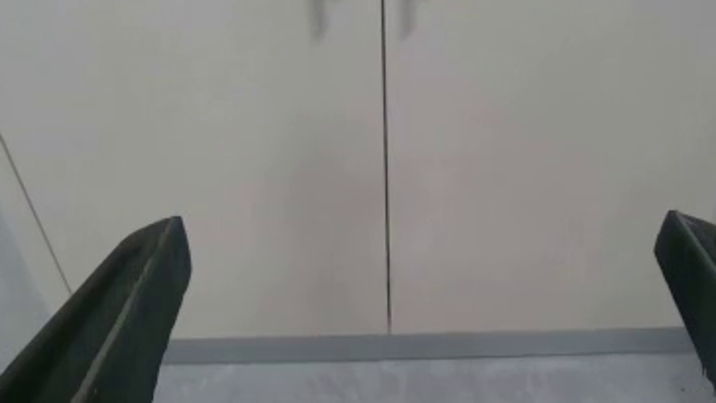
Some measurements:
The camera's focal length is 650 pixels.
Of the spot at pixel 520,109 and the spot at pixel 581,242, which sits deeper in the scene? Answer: the spot at pixel 581,242
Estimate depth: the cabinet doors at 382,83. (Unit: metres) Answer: 0.663 m
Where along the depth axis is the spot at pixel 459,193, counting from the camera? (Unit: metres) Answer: 0.741 m
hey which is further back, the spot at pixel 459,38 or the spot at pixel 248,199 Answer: the spot at pixel 248,199
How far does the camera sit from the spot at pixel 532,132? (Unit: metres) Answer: 0.692 m
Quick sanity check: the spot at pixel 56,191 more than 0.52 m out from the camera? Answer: yep
